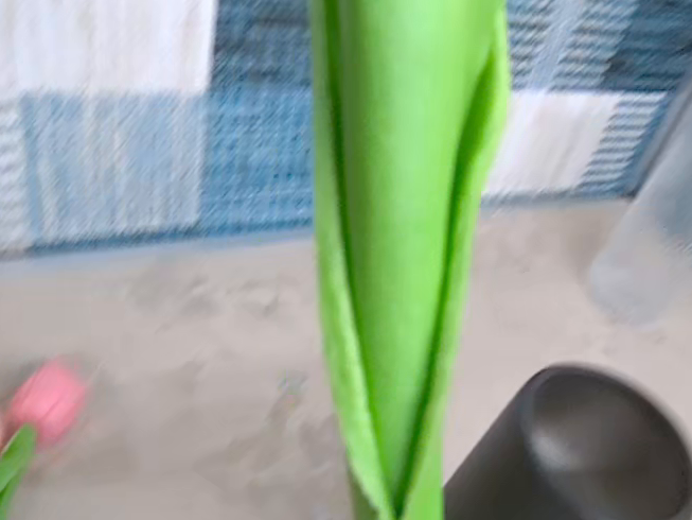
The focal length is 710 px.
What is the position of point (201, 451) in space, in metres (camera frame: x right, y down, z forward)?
(-0.091, 0.115, 0.448)

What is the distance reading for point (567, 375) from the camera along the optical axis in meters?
0.255

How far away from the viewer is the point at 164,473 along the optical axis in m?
0.430

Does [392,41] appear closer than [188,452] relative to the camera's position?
Yes

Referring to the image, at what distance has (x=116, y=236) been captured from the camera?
59.8 cm

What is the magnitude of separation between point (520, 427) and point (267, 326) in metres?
0.338

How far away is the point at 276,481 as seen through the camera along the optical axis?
443 mm

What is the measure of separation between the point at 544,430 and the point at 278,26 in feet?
1.304

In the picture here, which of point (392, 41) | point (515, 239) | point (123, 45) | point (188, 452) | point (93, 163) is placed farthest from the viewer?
point (515, 239)

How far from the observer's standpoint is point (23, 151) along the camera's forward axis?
0.526 meters

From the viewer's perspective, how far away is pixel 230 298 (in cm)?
55.8

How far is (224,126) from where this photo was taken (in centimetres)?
59.2

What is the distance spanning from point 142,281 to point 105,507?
18.7 cm

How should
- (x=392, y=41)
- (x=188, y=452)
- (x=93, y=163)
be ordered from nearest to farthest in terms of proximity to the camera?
(x=392, y=41), (x=188, y=452), (x=93, y=163)

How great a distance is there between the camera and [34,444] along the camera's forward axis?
400 millimetres

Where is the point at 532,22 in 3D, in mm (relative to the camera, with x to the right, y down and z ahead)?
(171, -197, 675)

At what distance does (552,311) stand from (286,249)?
25.1 centimetres

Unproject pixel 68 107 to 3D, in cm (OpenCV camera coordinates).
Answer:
(-19.0, -9.4, 52.6)

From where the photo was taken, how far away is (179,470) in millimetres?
434

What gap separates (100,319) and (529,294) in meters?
0.377

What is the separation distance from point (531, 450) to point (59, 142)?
0.429 m

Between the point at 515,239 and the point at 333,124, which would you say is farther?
the point at 515,239
